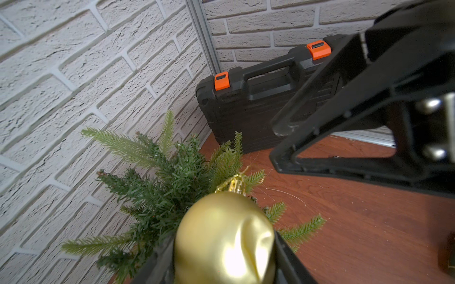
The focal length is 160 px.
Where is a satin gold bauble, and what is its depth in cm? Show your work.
Location: (225, 238)
Opposite edges: (175, 237), (274, 237)
Size in pixels = 274 - 175 = 99 px
Real size ≈ 4.9 cm
Distance = focal length * real size / size in pixels = 160 * 4.9 / 99 = 7.9 cm
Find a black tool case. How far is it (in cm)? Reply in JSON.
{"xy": [240, 108], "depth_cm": 44.9}
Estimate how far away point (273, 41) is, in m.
0.504
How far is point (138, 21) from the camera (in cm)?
40.1
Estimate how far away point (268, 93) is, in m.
0.421
